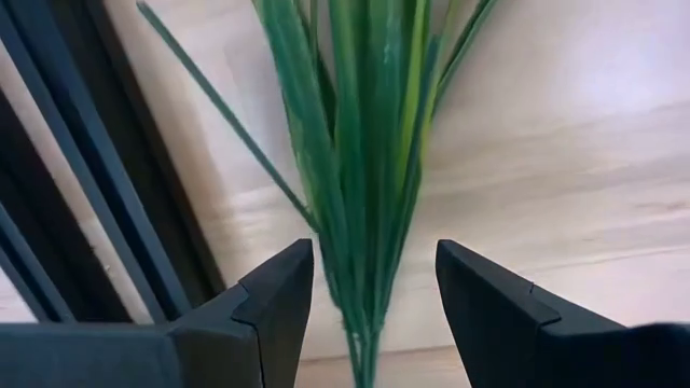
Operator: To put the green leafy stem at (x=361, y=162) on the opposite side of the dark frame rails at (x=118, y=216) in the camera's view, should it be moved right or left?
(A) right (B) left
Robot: B
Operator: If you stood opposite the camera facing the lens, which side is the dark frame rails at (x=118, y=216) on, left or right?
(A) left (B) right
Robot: B
